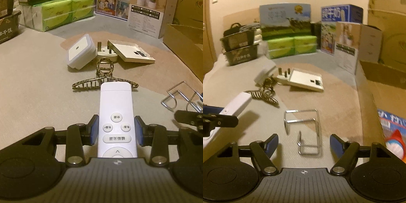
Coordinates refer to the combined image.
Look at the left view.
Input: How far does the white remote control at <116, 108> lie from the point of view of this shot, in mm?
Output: 154 mm
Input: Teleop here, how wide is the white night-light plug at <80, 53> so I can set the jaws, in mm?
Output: 66 mm
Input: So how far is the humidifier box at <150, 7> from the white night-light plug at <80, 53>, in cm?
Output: 30.1 cm
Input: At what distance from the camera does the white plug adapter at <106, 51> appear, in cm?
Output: 30.7 cm
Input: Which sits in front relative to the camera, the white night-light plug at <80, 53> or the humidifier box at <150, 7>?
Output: the white night-light plug
